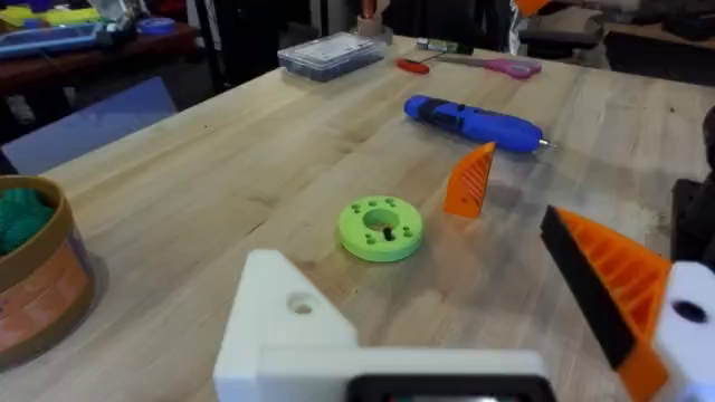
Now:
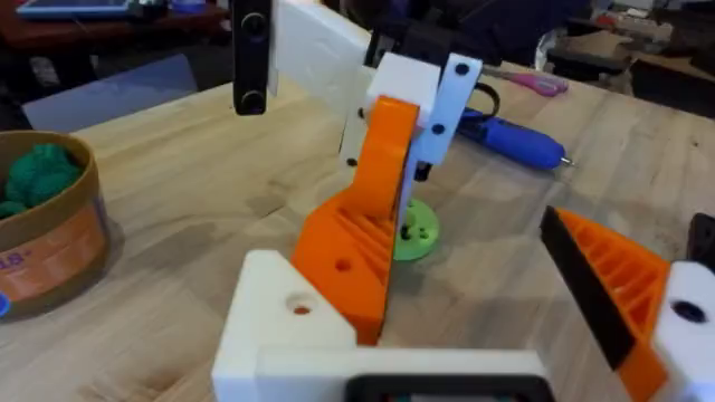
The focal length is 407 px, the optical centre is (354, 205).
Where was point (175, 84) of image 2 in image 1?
[155, 107]
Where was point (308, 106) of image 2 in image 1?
[284, 116]
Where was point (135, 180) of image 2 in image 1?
[115, 212]
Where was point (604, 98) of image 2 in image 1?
[578, 74]
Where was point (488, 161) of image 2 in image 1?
[468, 151]
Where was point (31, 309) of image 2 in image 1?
[19, 357]
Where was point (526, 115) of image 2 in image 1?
[501, 101]
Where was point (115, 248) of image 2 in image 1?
[100, 284]
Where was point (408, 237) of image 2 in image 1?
[392, 237]
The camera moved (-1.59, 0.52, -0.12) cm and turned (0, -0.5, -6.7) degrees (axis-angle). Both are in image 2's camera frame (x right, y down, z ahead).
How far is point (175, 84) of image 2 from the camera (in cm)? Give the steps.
Same point in image 1: (155, 107)
Lens distortion: small
Without the rotation = (155, 107) rotated by (0, 0.5, 6.7) degrees = (172, 85)
Disparity in x = 172 - 175 = -3 px, too small to triangulate
Estimated depth ≈ 158.0 cm
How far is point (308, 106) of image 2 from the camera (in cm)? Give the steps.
Same point in image 1: (284, 116)
Lens distortion: small
Without the rotation = (284, 116) rotated by (0, 0.5, 6.7) degrees = (298, 109)
Disparity in x = 298 - 308 = -10 px
Pixels from centre = 298 - 354 = -56 px
Depth = (focal length * move right - pixels from centre * move ahead) / disparity = (407 * (-1.59) - (-56) * (-0.12)) / (-10) = (-647.13 - 6.72) / (-10) = -653.85 / (-10) = 65.4 cm
